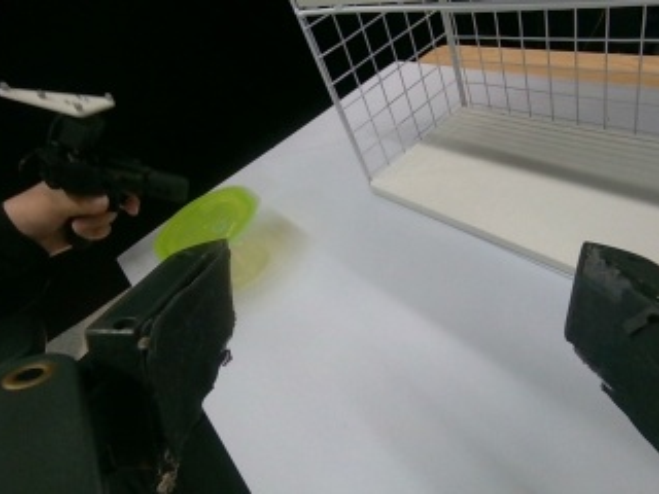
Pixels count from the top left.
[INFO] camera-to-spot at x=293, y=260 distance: 44.1 cm
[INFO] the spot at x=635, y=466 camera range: 21.5 cm
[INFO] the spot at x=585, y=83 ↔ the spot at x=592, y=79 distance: 1.0 cm
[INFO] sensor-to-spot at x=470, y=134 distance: 45.1 cm
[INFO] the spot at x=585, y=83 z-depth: 46.1 cm
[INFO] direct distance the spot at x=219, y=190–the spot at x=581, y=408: 37.0 cm
